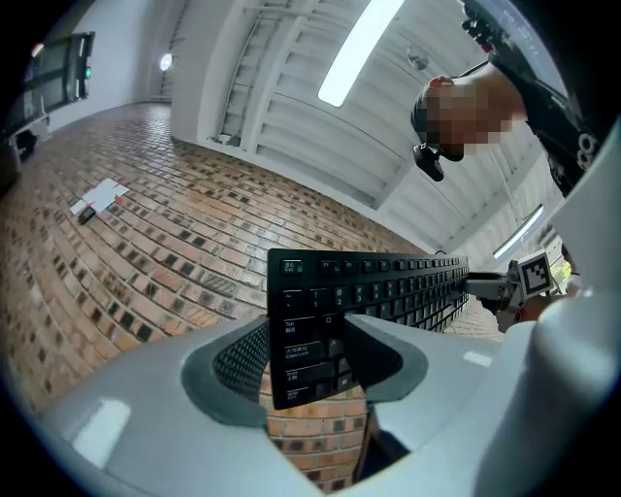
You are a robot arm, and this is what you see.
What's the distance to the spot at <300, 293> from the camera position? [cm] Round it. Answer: 10
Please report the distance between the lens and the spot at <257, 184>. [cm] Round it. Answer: 90
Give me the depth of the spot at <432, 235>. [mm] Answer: 1844
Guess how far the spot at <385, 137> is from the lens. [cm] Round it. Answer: 115
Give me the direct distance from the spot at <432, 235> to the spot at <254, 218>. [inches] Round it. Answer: 95
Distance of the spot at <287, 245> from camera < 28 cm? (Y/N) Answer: N
